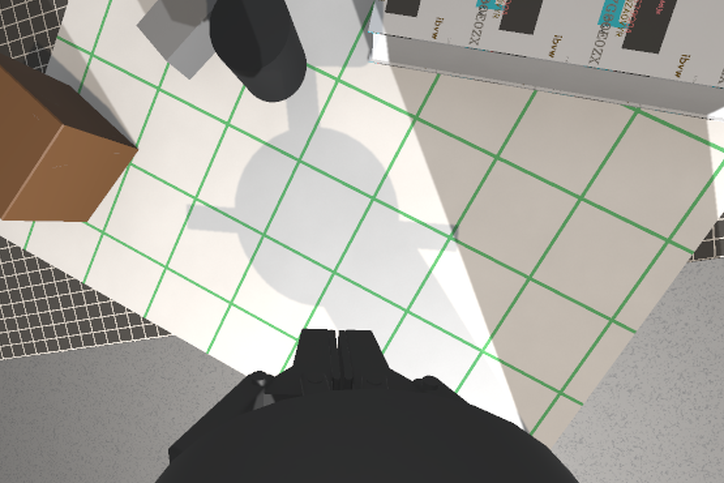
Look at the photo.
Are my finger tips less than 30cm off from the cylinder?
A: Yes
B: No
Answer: A
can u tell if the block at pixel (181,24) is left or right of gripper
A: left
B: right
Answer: A
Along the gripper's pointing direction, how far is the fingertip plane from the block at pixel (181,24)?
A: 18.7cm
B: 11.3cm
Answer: B
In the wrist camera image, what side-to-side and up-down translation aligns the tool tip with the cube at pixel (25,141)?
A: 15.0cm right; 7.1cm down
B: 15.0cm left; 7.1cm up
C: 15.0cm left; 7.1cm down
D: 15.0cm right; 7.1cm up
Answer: B
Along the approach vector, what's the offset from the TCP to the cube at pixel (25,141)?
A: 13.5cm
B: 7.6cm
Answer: B
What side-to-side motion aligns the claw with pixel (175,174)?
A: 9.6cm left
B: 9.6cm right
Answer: A
